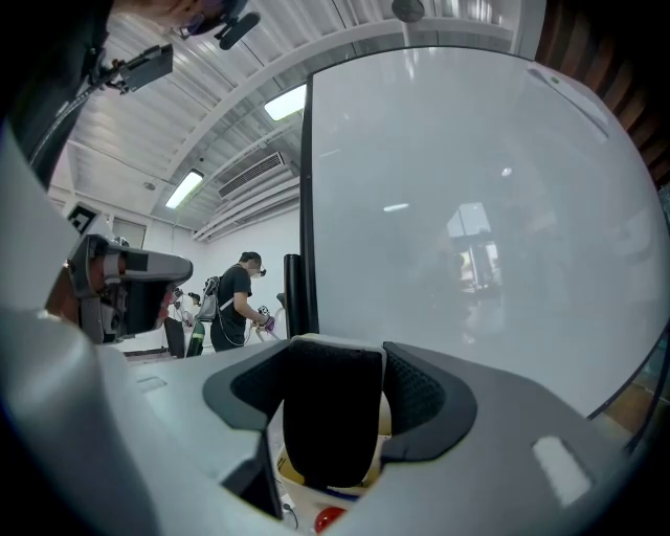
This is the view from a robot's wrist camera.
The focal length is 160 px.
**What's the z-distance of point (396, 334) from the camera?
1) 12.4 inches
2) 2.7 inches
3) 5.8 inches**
3)

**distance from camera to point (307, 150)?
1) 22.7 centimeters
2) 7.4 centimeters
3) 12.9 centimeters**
1)

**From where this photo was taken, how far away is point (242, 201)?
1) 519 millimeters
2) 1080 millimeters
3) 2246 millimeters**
3)

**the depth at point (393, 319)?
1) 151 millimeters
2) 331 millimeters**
1)

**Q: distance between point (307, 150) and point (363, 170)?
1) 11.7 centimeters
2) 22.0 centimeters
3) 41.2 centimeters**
1)

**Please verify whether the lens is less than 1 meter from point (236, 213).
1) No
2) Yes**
1)

